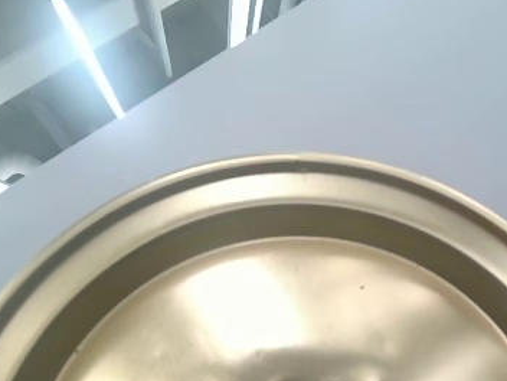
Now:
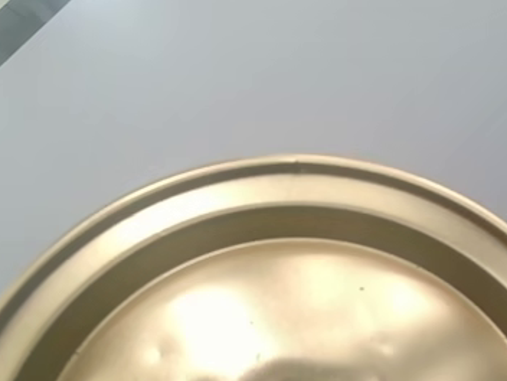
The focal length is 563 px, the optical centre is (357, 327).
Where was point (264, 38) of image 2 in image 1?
hidden
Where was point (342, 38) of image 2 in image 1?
hidden
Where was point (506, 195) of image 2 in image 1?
hidden
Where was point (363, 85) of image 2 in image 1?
hidden
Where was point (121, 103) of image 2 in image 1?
hidden
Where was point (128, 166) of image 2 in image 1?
hidden
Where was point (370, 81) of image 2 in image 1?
hidden
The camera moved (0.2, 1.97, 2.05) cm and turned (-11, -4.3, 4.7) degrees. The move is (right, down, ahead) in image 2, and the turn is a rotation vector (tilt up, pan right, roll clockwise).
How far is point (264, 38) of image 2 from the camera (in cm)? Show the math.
Same point in image 1: hidden, so can't triangulate
Depth by eye ≈ 39.3 cm
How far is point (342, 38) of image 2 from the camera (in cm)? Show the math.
Same point in image 1: hidden, so can't triangulate
Depth by eye ≈ 40.4 cm
